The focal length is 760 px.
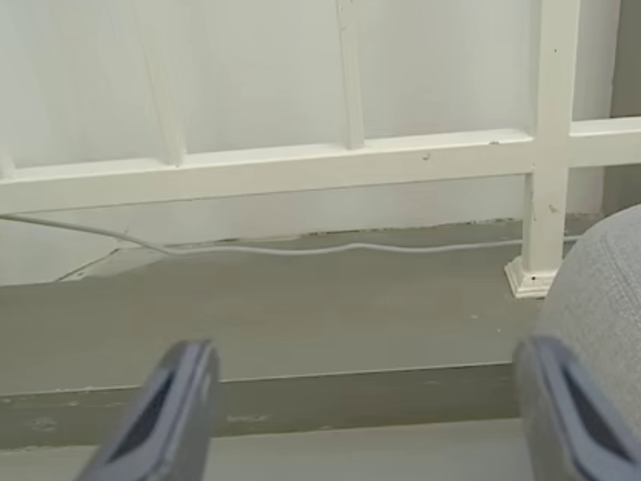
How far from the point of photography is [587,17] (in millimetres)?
1001

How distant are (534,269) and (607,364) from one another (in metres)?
0.493

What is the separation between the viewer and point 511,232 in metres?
1.013

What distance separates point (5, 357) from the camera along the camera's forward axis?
872mm

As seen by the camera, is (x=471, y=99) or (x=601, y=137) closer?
(x=601, y=137)

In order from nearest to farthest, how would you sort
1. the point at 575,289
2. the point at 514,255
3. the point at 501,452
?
the point at 575,289, the point at 501,452, the point at 514,255

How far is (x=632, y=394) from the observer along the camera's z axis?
14.01 inches

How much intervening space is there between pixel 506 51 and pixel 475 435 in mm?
516

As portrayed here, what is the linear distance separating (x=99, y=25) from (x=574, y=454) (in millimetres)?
1011

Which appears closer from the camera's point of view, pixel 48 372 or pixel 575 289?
pixel 575 289

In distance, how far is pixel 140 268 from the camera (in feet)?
3.437

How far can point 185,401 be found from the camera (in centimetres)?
9.3

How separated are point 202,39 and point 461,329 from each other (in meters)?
0.509

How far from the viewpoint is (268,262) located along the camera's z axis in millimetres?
1023

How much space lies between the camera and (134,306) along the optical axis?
950 mm

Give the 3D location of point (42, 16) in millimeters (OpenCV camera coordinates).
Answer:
(-355, -285, 989)

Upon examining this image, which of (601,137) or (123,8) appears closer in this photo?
(601,137)

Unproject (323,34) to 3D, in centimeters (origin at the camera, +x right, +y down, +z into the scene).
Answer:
(0.5, -26.4, 99.5)

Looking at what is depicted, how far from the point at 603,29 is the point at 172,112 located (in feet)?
1.922

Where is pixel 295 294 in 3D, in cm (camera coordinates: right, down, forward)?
(-3.0, 6.8, 92.8)

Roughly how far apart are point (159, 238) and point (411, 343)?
455 mm

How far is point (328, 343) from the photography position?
822 millimetres

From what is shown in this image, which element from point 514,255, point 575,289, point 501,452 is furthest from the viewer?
point 514,255
